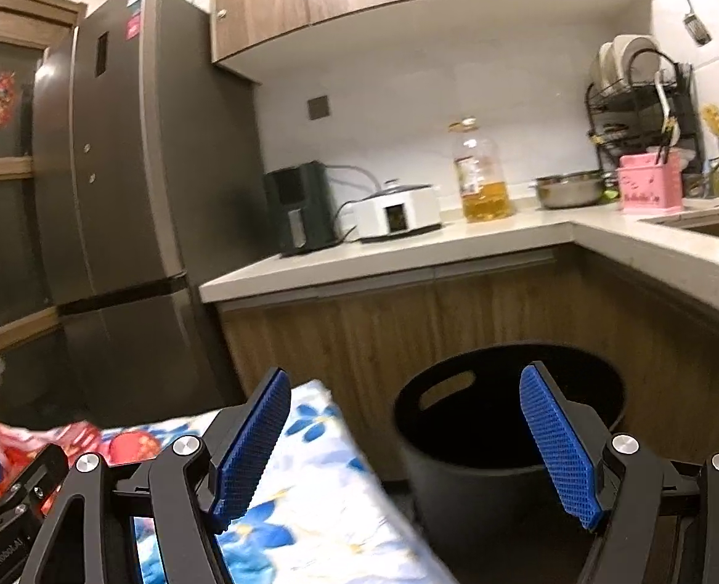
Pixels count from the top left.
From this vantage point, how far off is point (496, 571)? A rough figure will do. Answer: 10 in
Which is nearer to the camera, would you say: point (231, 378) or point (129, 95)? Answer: point (129, 95)
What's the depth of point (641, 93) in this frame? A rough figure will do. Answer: 30 in
